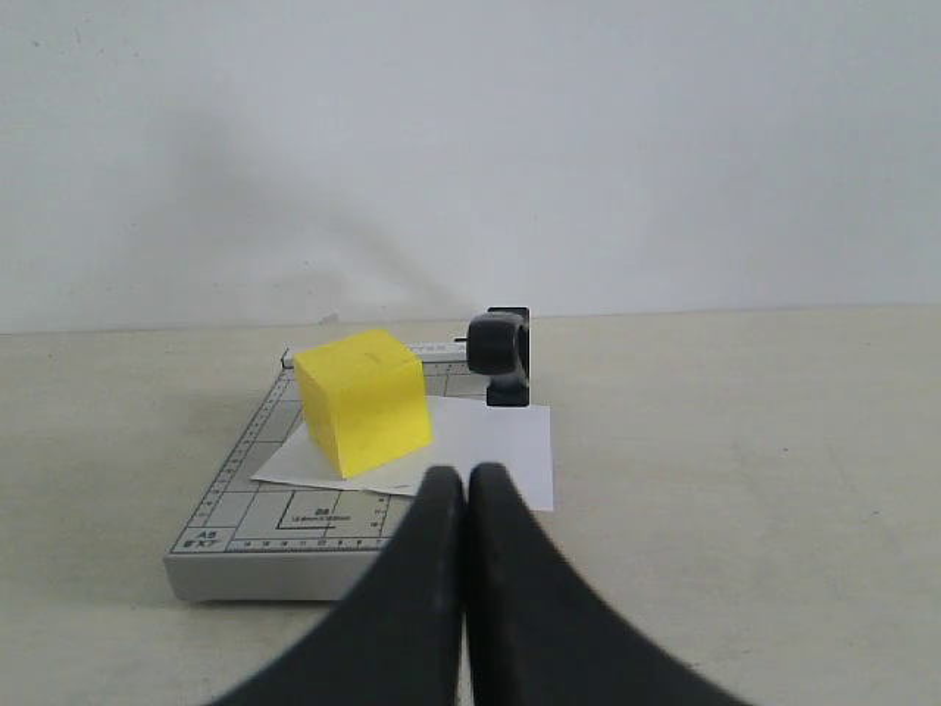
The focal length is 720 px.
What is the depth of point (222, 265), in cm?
72.9
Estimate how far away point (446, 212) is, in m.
0.68
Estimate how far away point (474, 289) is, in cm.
71.2
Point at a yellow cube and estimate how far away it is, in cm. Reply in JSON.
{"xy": [360, 383], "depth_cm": 41.9}
